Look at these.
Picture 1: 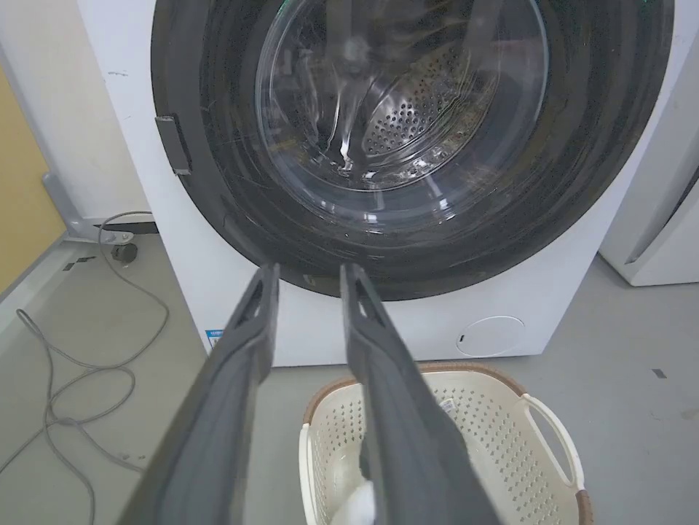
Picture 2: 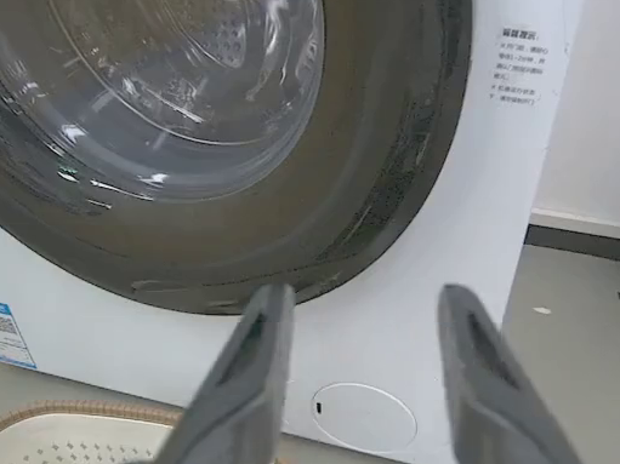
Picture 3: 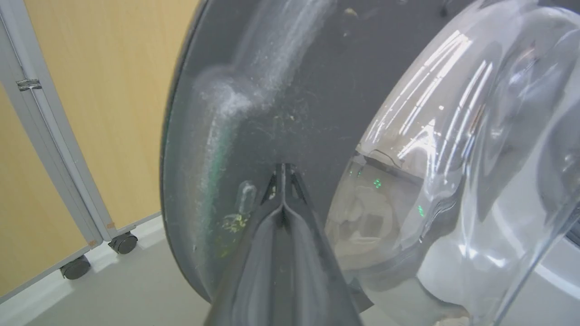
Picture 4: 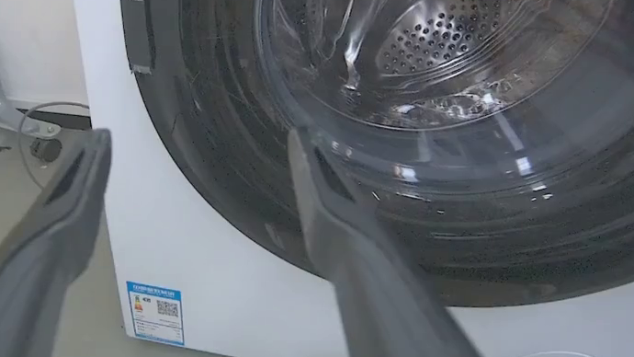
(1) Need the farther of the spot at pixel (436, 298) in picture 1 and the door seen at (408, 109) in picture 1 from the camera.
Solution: the spot at pixel (436, 298) in picture 1
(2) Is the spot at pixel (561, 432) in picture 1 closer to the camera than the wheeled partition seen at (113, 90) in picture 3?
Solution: yes
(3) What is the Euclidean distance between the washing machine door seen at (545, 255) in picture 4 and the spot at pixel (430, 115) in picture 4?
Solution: 14.1 centimeters
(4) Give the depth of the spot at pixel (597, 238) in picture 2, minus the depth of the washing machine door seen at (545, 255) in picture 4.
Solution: 54.4 centimeters
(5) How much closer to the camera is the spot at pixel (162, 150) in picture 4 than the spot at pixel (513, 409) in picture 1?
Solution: 8.6 centimeters
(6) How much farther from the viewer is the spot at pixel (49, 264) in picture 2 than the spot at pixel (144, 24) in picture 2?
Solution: 12.1 centimeters
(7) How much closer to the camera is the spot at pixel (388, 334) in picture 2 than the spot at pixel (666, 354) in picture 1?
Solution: 17.5 centimeters
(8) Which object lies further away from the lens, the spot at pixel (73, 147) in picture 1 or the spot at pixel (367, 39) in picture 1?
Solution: the spot at pixel (73, 147) in picture 1
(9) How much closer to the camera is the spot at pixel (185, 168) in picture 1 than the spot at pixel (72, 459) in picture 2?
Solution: 21.8 centimeters
